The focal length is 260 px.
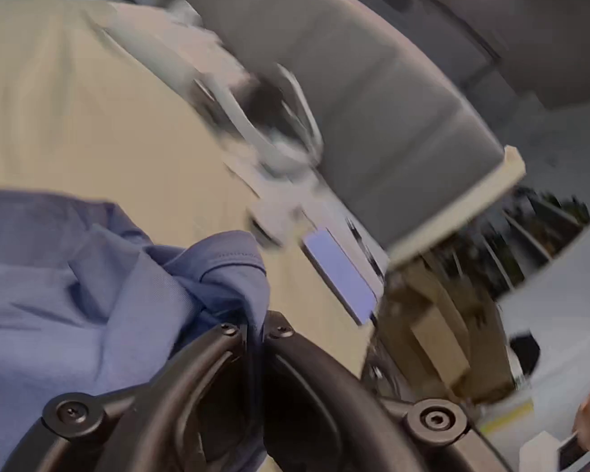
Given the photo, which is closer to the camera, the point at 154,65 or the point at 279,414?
the point at 279,414

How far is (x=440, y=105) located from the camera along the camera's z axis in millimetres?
372

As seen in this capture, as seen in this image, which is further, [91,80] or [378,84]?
[378,84]

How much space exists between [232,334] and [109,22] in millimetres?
573

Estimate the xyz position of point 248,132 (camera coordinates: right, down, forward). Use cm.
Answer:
(-6.5, -14.8, 34.1)

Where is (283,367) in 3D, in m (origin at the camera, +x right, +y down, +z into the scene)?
(-0.003, 0.043, 0.077)

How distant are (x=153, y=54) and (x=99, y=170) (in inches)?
10.78

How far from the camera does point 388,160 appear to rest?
1.473ft

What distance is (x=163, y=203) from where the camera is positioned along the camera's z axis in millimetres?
234

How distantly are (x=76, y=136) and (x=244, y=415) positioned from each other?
0.965ft

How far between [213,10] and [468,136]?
0.641 metres

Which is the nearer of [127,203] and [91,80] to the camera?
[127,203]

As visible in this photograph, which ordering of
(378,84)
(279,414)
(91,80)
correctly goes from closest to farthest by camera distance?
(279,414)
(91,80)
(378,84)

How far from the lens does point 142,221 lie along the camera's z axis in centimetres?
20.6

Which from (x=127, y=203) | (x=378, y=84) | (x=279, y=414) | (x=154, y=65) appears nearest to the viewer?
(x=279, y=414)

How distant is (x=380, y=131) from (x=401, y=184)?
0.107 meters

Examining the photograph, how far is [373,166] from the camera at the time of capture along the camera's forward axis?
46.3 cm

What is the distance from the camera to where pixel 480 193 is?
40.0 centimetres

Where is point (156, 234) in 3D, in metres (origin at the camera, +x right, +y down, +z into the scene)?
(-0.126, 0.001, 0.210)

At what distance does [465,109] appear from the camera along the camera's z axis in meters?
0.358

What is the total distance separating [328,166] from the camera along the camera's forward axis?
1.649ft

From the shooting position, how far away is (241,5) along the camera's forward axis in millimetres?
413

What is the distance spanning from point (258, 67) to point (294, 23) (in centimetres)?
12.6
